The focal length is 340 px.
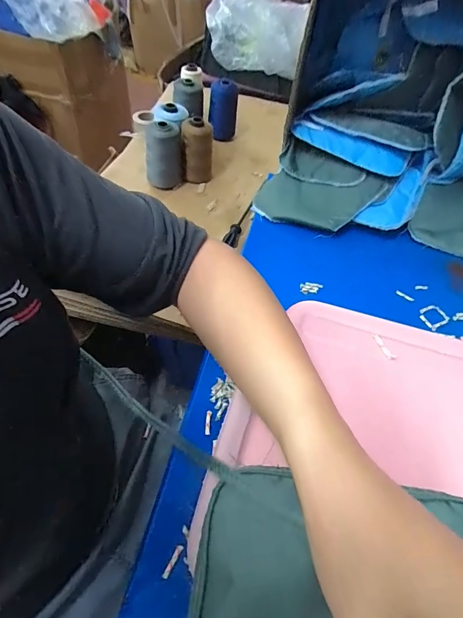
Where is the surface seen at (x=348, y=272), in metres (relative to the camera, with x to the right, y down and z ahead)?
(0.204, -0.062, 0.596)

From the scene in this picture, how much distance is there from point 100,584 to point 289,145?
74.1cm

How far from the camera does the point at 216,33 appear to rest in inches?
38.59

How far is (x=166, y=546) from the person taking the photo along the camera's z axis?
336 mm

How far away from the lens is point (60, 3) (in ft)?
3.750

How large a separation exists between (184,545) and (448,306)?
1.652 ft

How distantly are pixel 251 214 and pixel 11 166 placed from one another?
48.5cm

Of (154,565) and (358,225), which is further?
(358,225)

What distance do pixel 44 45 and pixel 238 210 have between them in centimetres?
103.6

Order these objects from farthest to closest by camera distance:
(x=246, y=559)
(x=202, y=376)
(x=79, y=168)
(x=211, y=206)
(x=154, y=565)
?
(x=211, y=206) → (x=202, y=376) → (x=154, y=565) → (x=79, y=168) → (x=246, y=559)

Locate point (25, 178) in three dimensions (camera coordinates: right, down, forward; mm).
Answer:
(-131, -83, 218)

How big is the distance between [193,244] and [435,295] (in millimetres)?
441

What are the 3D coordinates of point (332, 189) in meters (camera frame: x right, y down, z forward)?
(0.187, -0.221, 0.635)

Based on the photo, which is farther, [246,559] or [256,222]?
[256,222]

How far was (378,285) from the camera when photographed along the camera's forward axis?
0.575 meters

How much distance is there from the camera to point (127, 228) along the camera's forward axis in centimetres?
28.1

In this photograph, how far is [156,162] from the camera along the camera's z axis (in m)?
0.648

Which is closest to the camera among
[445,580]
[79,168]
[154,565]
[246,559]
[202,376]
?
[445,580]

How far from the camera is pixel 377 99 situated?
0.648 meters

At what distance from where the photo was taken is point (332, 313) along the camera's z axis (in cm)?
35.5

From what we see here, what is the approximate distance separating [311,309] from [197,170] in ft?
1.447

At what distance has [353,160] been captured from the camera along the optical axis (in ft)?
2.058
